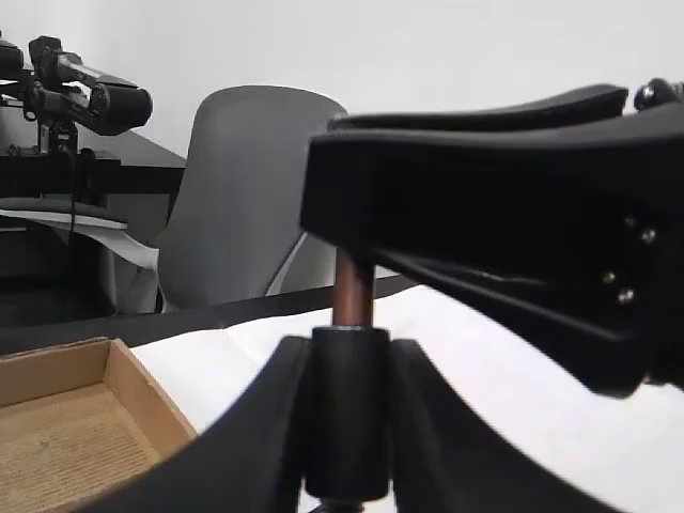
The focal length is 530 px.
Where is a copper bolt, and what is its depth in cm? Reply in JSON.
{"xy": [351, 288], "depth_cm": 11.6}
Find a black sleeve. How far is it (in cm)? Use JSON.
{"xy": [346, 389], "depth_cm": 10.6}
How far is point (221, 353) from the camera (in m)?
0.53
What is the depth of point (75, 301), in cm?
191.5
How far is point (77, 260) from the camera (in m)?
2.15
